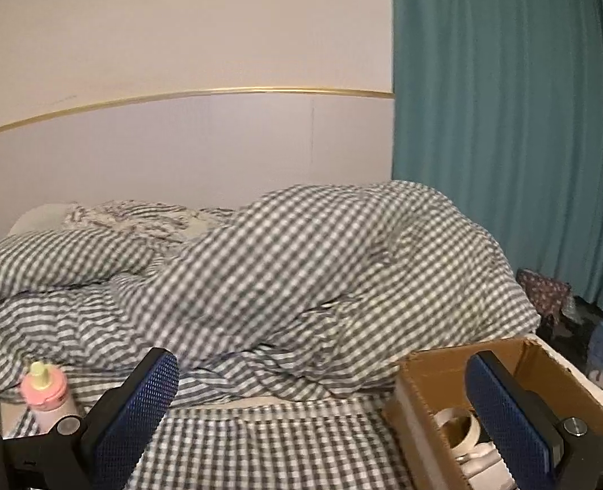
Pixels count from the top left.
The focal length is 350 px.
Looking through the camera, the pink bottle at (45, 395) is about 0.38 m away.
Comparing the spot at (407, 407) and the spot at (493, 58), the smaller distance from the camera belongs to the spot at (407, 407).
The spot at (203, 146) is at a depth of 1.26 m.
Along the camera's viewing axis, the spot at (238, 193) is 1.34 m out.
The spot at (510, 132) has a depth from the camera of 1.47 m.
The spot at (50, 176) lies at roughly 1.18 m from the camera.
The estimated depth of the spot at (133, 396) from the camera is 0.09 m.
